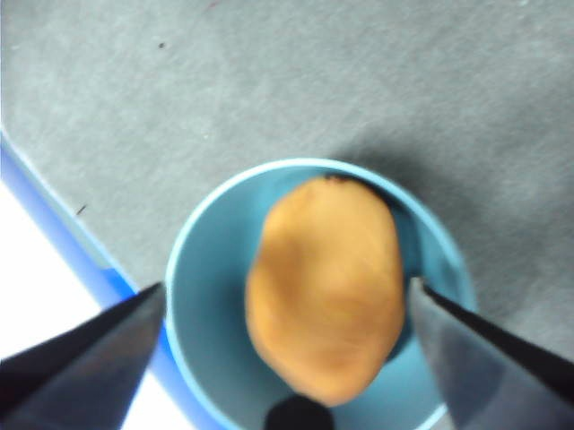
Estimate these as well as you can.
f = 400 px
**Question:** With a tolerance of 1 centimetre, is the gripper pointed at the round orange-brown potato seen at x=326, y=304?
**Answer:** No.

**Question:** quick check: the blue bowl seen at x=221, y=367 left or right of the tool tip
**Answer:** Left.

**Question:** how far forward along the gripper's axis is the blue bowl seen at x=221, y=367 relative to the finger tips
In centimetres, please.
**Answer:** Roughly 3.2 centimetres.

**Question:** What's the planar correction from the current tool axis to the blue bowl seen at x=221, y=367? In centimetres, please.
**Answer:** Left: 3.3 centimetres, down: 6.1 centimetres.

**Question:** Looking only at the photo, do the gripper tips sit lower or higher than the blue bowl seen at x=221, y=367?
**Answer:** Higher.

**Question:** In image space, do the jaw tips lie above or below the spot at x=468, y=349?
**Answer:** Above.

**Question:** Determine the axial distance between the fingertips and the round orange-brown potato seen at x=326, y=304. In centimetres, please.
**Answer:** Roughly 1.7 centimetres.

